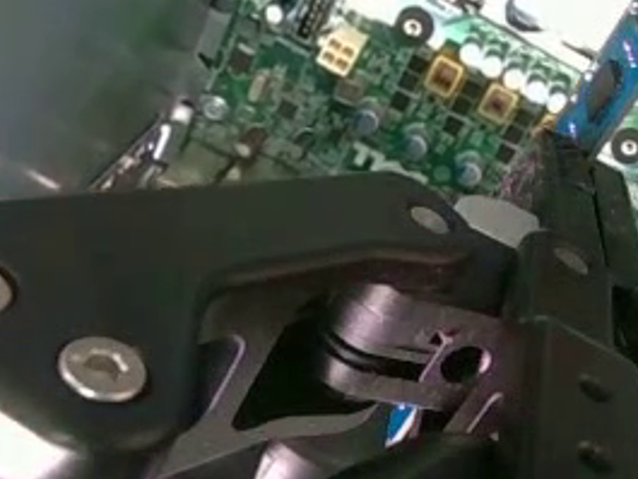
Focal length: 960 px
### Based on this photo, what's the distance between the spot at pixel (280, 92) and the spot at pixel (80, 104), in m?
0.085

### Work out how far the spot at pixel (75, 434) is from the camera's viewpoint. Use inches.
2.8

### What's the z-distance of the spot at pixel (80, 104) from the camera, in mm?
234

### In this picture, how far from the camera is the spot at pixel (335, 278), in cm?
10.3

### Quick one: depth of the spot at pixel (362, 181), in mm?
114

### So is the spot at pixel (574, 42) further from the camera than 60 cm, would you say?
no

